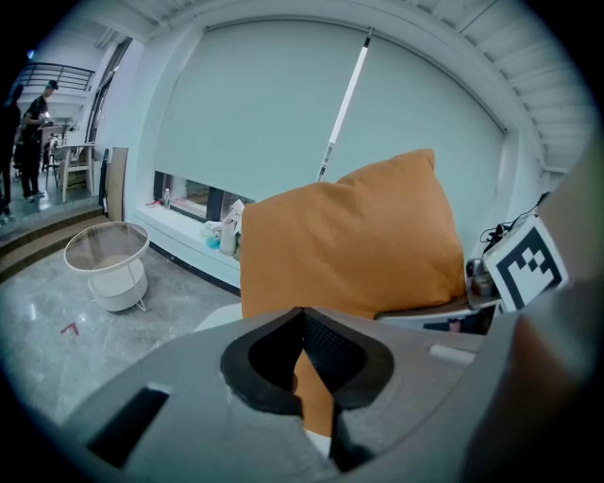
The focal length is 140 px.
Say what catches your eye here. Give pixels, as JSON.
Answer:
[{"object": "pillow", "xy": [349, 236]}]

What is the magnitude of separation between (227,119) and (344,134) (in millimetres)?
900

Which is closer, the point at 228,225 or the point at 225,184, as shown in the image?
the point at 228,225

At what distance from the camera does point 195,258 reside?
1.03m

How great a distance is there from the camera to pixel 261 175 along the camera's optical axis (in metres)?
0.96

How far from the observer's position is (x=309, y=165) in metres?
0.91

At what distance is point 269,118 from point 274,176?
44.3 cm

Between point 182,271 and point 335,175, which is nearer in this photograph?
point 335,175

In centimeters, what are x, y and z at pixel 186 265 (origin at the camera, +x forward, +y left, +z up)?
(108.1, 107.9, -24.6)

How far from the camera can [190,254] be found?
1027mm

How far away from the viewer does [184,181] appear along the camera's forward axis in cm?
133.6

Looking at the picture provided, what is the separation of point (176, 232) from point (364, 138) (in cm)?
163.9

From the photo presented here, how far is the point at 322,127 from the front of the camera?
82.3 cm

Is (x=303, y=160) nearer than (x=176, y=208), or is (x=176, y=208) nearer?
(x=303, y=160)

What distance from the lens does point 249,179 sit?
0.98m

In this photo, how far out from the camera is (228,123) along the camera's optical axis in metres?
0.84

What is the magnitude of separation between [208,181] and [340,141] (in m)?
1.07

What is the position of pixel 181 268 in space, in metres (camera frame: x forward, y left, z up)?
(1.095, 1.160, -0.281)
